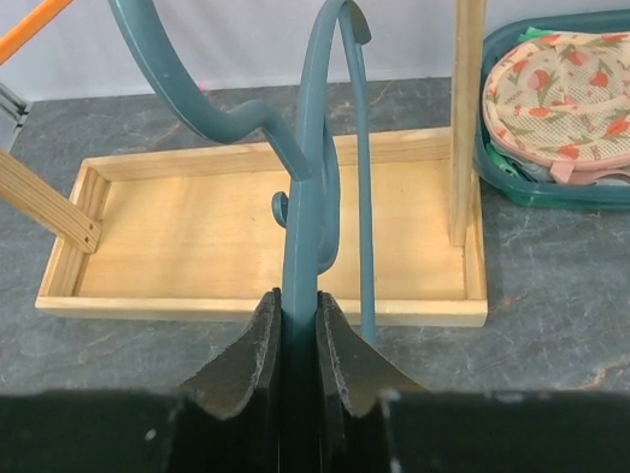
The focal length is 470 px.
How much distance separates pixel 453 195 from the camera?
1.551ft

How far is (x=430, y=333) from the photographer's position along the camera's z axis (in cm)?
53.5

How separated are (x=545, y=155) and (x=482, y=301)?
0.552 ft

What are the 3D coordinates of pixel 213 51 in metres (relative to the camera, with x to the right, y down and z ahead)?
(-0.157, -0.288, 0.726)

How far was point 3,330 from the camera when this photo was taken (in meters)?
0.679

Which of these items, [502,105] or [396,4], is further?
[396,4]

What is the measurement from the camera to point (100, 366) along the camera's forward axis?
2.019ft

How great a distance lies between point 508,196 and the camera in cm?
55.8

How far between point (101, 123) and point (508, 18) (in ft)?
2.174

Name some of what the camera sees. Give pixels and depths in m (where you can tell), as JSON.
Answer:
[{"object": "hanger", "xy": [315, 164]}, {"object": "floral garment", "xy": [586, 92], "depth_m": 0.501}]

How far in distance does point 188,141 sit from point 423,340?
1.551ft

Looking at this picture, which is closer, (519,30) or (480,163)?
(480,163)

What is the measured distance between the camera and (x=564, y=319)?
0.508 meters

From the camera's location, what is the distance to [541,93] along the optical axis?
516 millimetres

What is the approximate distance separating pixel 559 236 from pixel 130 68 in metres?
0.702

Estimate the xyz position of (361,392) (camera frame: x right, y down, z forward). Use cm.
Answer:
(0.7, 2.5, 7.4)

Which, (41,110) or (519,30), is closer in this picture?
(519,30)

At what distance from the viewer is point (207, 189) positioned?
69.0cm
